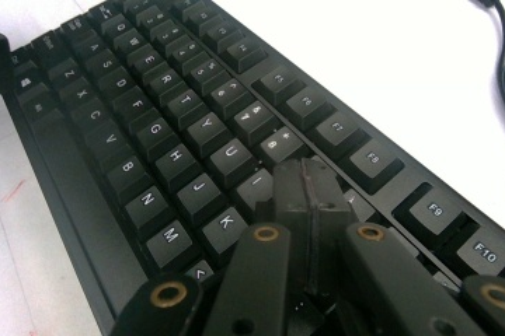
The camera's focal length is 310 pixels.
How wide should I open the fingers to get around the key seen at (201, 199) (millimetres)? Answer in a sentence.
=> The real width of the key seen at (201, 199) is roughly 16 millimeters.
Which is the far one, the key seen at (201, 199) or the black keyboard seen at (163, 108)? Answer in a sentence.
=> Between the black keyboard seen at (163, 108) and the key seen at (201, 199), the one that lies farther from the camera is the black keyboard.
